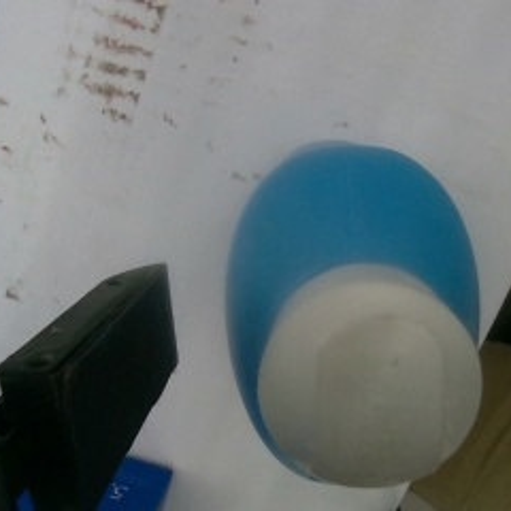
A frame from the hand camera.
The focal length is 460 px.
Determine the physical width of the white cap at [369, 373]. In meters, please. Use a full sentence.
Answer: A gripper closing on the white cap at [369, 373] needs an opening of about 0.032 meters.
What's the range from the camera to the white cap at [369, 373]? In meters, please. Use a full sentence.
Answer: The estimated depth of the white cap at [369, 373] from the camera is 0.059 meters.
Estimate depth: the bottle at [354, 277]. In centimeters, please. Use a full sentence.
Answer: The bottle at [354, 277] is at a depth of 6.8 centimeters.
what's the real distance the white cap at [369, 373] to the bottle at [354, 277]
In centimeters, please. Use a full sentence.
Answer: Measured in 3D, the distance from the white cap at [369, 373] to the bottle at [354, 277] is 1.5 centimeters.
